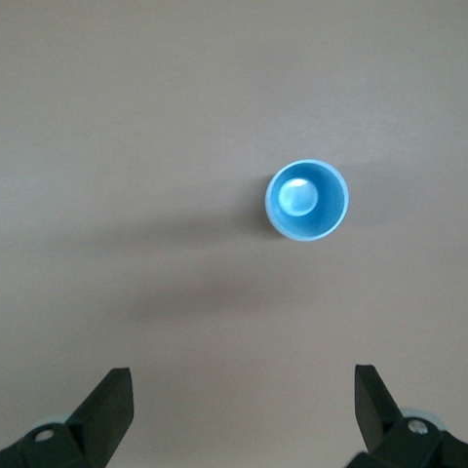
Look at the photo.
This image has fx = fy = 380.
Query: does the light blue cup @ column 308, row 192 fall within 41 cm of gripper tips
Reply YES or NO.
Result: YES
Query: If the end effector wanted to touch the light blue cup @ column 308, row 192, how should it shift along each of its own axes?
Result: 6.3 cm right / 7.7 cm up / 31.4 cm forward
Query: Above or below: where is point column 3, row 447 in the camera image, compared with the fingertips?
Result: below
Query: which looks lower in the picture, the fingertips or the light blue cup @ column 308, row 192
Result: the fingertips
